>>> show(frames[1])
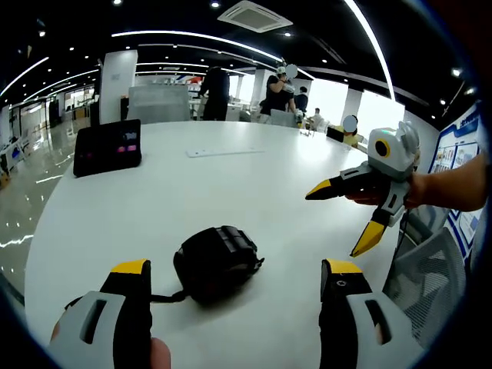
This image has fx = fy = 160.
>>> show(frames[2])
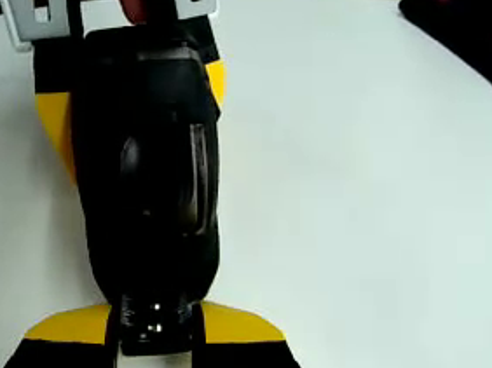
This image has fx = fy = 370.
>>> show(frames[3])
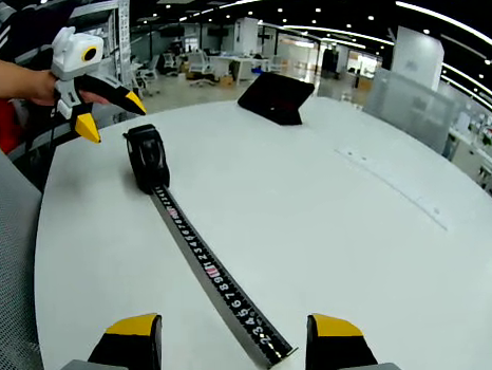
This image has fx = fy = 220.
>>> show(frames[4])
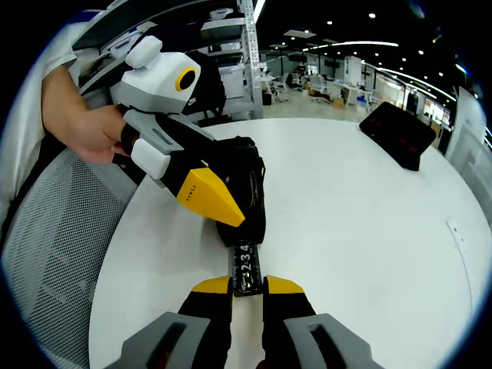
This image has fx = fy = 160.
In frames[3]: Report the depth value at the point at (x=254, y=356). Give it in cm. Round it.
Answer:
14 cm
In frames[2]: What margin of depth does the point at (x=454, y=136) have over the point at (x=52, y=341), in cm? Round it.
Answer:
16 cm
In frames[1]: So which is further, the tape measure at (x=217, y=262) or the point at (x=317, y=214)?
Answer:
the point at (x=317, y=214)
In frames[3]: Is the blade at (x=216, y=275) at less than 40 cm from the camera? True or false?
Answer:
true
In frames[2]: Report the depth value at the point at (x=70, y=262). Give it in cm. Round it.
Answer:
14 cm
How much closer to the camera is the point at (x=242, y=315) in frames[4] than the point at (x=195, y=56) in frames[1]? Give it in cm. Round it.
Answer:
448 cm
